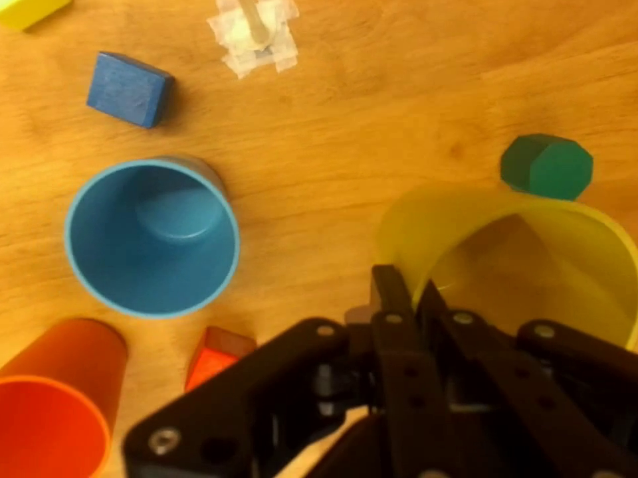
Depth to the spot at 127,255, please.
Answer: 10.4 in.
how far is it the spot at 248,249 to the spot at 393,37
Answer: 6.2 in.
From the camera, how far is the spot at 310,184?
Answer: 12.2 in.
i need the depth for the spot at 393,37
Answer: 11.3 in.
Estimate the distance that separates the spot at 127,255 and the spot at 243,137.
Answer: 3.8 in.
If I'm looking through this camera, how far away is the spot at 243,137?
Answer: 11.6 in.
